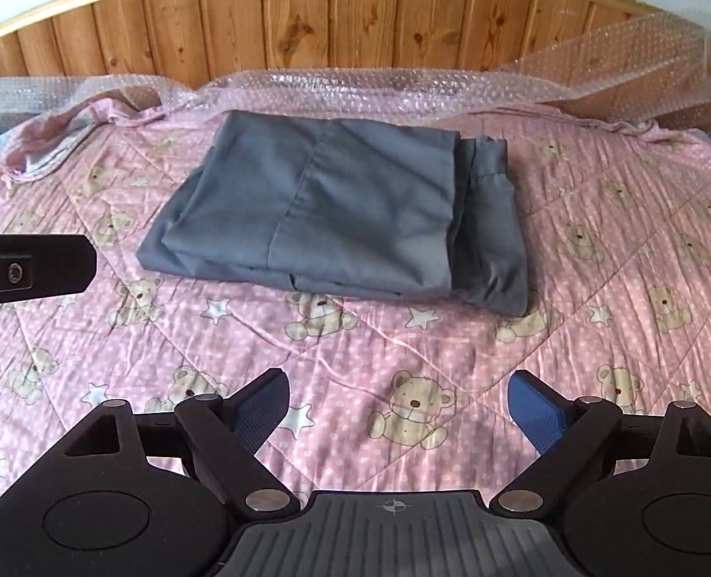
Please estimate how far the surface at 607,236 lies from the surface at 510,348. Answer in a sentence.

The estimated distance from the surface at 510,348 to the surface at 607,236 is 22.7 centimeters.

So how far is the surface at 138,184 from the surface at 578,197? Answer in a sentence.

Going straight from the surface at 138,184 to the surface at 578,197 covers 59.3 centimeters.

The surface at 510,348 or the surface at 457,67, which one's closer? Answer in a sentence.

From the camera's viewpoint, the closer of the surface at 457,67 and the surface at 510,348 is the surface at 510,348.

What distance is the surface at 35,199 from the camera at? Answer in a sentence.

The surface at 35,199 appears at a camera distance of 51.4 centimeters.

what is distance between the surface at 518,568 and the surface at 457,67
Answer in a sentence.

Going straight from the surface at 518,568 to the surface at 457,67 covers 59.3 centimeters.

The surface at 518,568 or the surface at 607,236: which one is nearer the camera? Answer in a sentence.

Checking the surface at 518,568 against the surface at 607,236, the one with less depth is the surface at 518,568.

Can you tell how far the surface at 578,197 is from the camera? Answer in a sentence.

The estimated depth of the surface at 578,197 from the camera is 50.5 centimeters.

